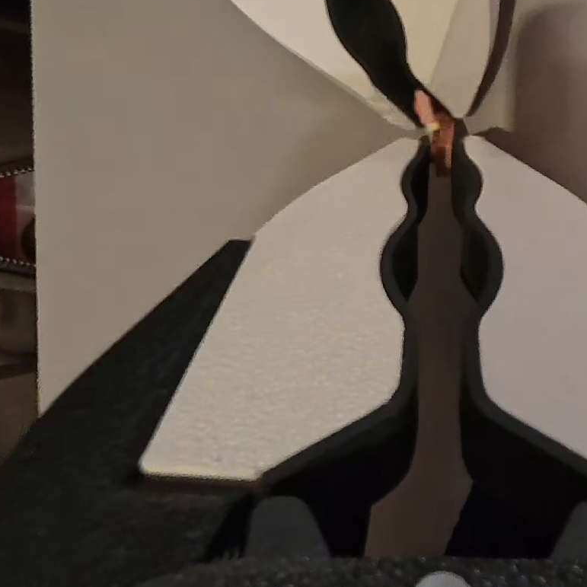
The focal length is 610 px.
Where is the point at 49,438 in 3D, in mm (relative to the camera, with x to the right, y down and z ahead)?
(-24, 14, 79)

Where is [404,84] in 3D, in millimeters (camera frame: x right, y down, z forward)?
(26, -49, 136)

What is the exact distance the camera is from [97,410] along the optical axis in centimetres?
8.0

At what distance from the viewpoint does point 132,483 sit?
0.240ft

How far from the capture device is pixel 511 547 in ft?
0.51

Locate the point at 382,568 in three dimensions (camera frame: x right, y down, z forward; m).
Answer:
(0.009, 0.023, 0.057)

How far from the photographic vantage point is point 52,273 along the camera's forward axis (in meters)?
0.23

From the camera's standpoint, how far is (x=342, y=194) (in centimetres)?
10.6

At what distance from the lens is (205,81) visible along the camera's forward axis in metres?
0.19

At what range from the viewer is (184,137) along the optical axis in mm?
198

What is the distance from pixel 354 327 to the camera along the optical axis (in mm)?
83

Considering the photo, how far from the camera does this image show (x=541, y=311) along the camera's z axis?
0.08 meters
